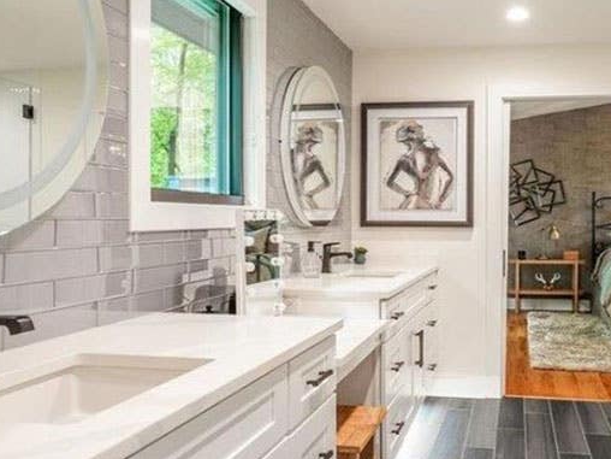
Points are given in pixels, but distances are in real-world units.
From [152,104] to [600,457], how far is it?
2.57 meters

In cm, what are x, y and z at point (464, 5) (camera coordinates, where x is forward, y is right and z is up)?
(308, 87, 121)

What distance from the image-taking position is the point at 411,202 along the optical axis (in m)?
3.98

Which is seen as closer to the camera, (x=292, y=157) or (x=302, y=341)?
(x=302, y=341)

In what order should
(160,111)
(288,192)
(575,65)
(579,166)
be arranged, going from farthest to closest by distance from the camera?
1. (579,166)
2. (575,65)
3. (288,192)
4. (160,111)

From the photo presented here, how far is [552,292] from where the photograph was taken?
276 inches

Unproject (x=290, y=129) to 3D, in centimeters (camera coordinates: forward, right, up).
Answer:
(306, -6, 51)

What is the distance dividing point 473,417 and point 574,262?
413 cm

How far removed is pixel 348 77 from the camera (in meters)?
4.05

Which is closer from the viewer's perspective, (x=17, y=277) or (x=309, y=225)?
(x=17, y=277)

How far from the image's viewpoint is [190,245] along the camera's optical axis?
7.27 feet

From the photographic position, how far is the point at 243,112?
2.68m

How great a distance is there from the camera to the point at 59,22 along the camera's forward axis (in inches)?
61.6

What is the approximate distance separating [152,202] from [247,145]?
79cm

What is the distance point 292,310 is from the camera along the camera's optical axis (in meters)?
2.64

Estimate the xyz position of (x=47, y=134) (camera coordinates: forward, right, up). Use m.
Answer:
(1.54, -0.59, 0.23)

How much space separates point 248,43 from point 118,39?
3.14 ft

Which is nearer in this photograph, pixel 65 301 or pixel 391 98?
pixel 65 301

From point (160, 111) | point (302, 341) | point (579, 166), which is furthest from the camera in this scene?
point (579, 166)

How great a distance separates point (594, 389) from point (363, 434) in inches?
96.2

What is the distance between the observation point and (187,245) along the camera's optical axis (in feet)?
7.19

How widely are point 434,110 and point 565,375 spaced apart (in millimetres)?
2196

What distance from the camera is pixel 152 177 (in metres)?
2.03
